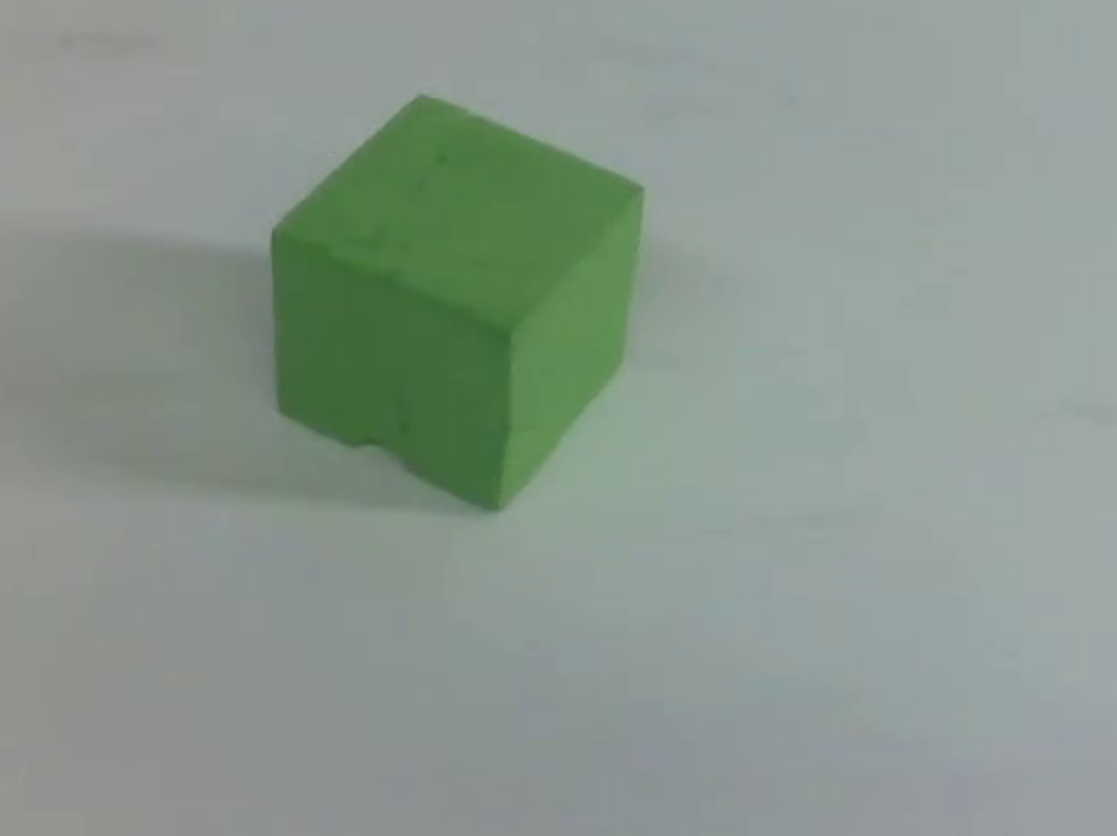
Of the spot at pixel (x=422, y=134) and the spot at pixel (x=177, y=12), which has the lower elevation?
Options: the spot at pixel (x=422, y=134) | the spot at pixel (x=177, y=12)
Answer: the spot at pixel (x=177, y=12)
